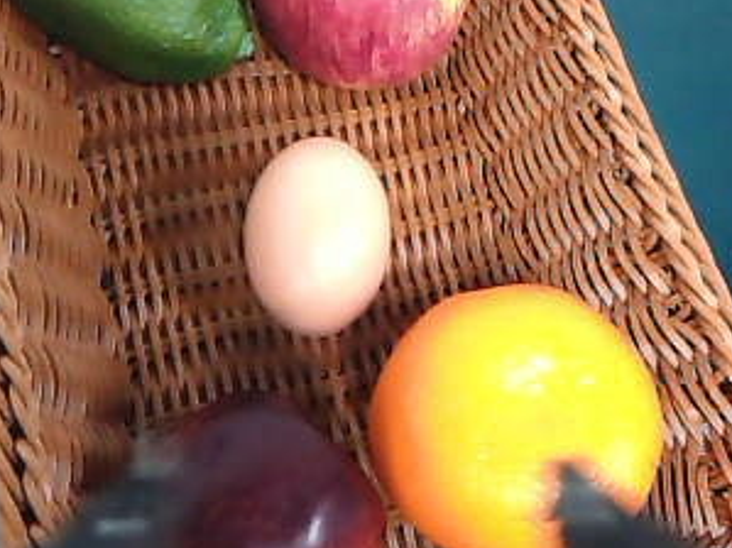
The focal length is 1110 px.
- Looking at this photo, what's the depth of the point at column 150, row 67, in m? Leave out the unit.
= 0.346
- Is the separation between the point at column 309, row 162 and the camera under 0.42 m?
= Yep.
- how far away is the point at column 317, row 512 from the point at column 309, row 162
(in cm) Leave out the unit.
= 10.5
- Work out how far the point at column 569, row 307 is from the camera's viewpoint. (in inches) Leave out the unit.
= 11.6
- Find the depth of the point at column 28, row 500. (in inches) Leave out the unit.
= 10.5
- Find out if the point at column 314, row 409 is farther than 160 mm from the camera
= Yep.
